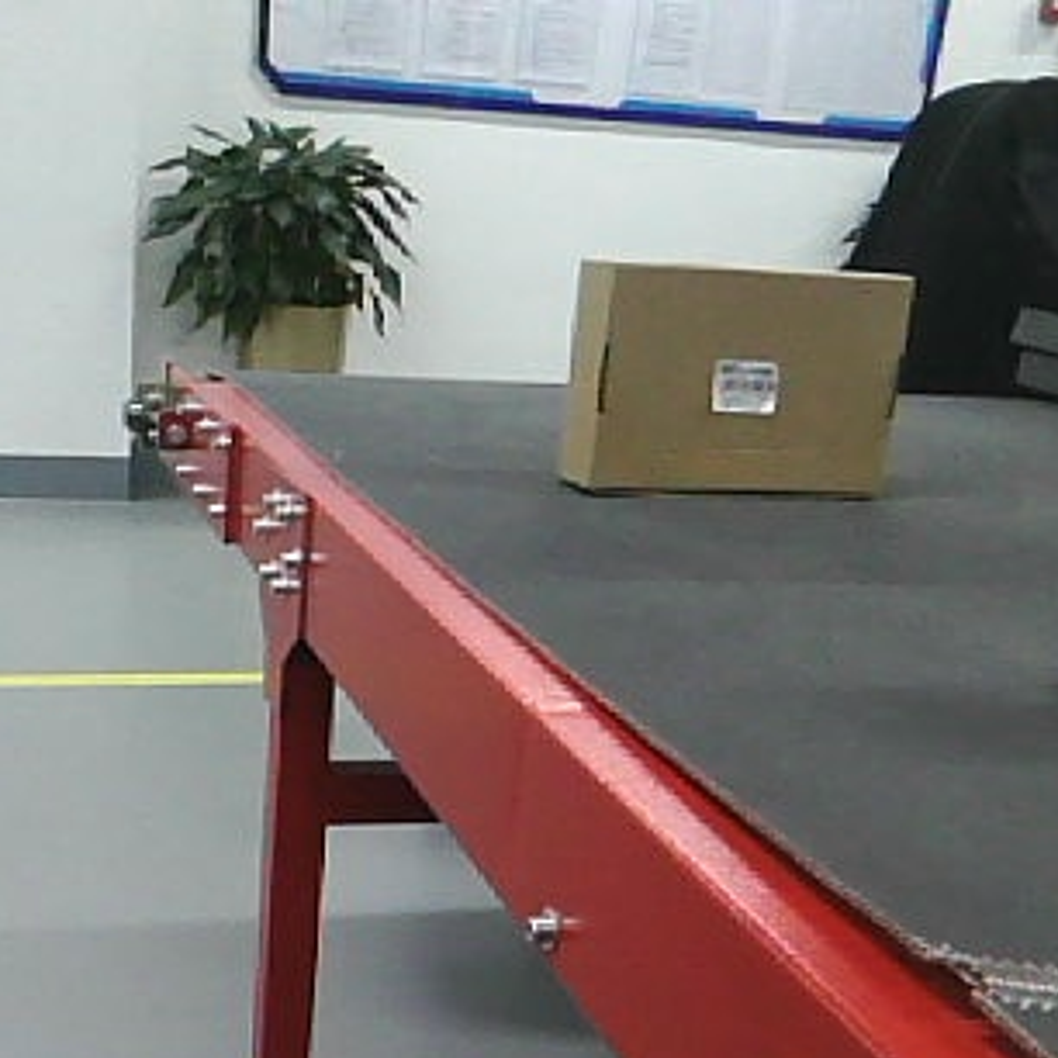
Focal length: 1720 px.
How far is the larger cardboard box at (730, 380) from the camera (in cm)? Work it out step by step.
True size ≈ 19.5 cm
Opposite edges: (572, 373), (893, 389)
Size in pixels = sqrt((893 - 572)^2 + (389 - 373)^2) = 321 px
Depth = focal length * true size / size in pixels = 1720 * 19.5 / 321 = 104.5 cm
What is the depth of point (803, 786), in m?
0.63
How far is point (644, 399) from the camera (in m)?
0.99
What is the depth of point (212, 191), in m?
4.11
